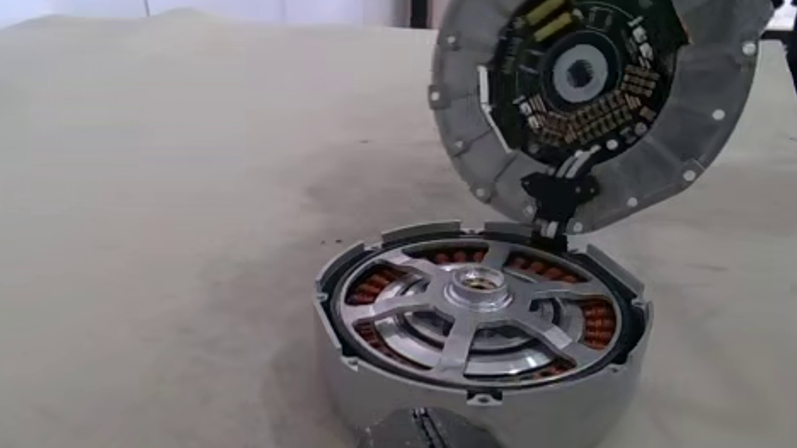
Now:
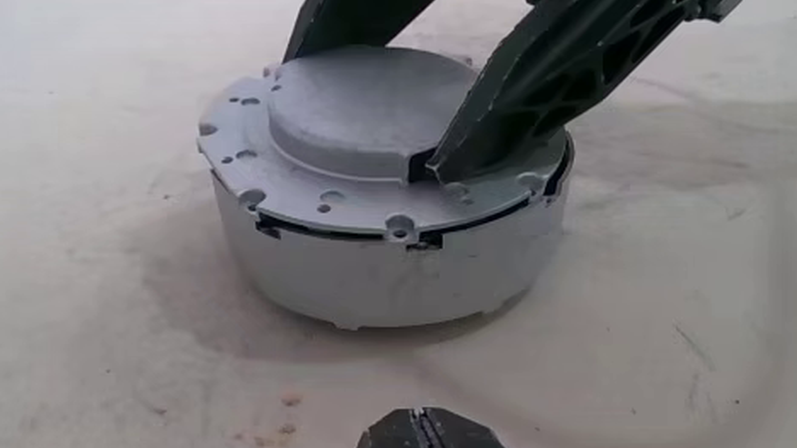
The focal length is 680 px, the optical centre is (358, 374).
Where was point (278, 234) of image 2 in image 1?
moved
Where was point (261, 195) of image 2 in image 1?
moved
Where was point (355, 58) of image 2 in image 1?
moved
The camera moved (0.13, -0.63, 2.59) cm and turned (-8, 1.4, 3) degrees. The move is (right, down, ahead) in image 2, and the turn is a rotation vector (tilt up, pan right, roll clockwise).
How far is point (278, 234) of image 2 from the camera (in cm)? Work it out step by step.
Match in image 1: it moved, so can't triangulate
Depth ≈ 14.5 cm
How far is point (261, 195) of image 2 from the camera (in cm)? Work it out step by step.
Match in image 1: it moved, so can't triangulate
Depth ≈ 14.9 cm
